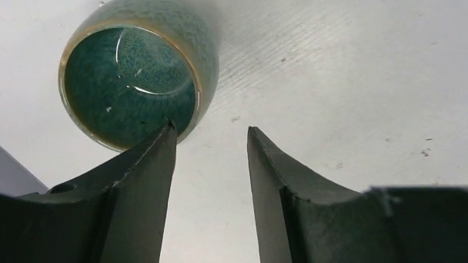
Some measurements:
Question: How far ahead along the tool axis is the green mug located at (x=129, y=86) from the TCP?
Options: 4.6 centimetres | 2.3 centimetres | 18.9 centimetres | 9.4 centimetres
Answer: 9.4 centimetres

Question: distance left right from fingers to the green mug located at (x=129, y=86)?
Options: right 7.6 centimetres | left 7.6 centimetres
Answer: left 7.6 centimetres

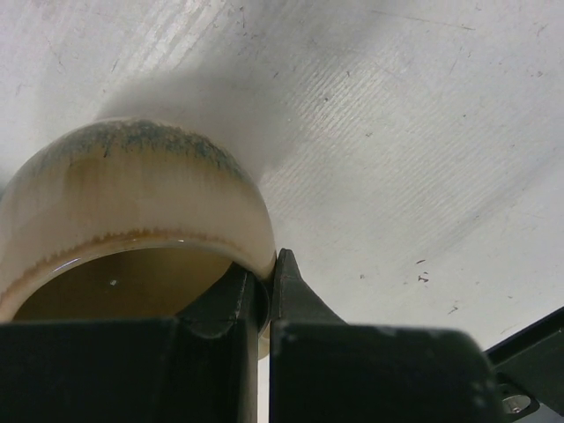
Question: distance left right from fingers to the tan mug located at (x=133, y=203)?
Options: left 3.3 centimetres | right 3.3 centimetres
Answer: left 3.3 centimetres

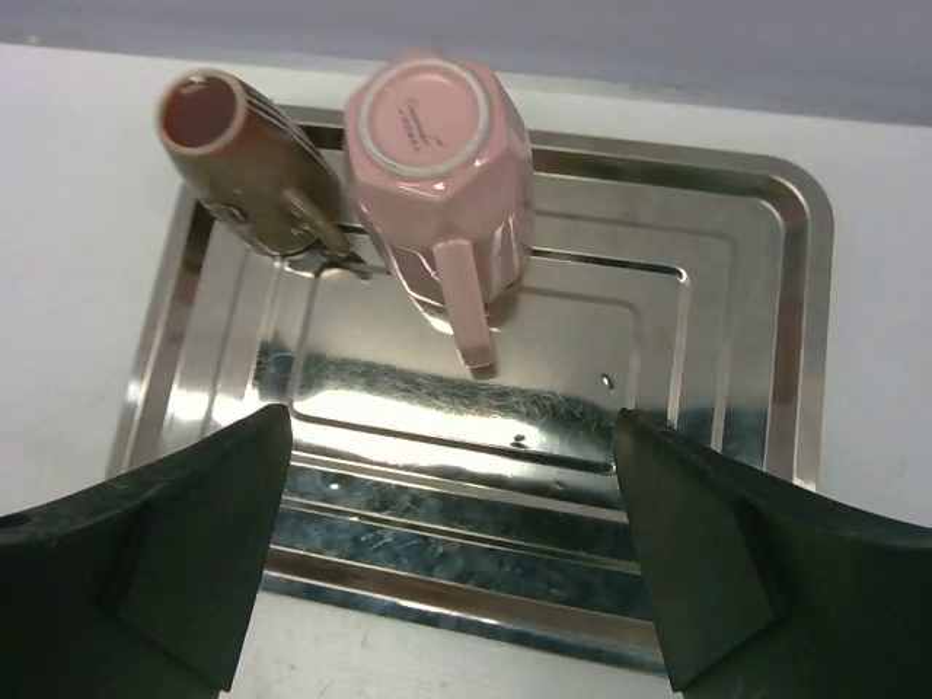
Question: distance left right from fingers to the pink mug located at (x=437, y=160)?
Answer: Left 0.6 centimetres

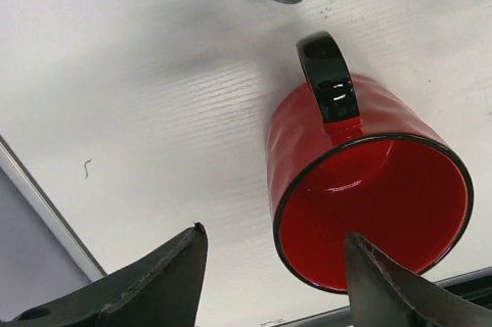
Question: distance left right from fingers to the red mug located at (x=371, y=198)?
Options: right 5.6 centimetres | left 5.6 centimetres
Answer: right 5.6 centimetres

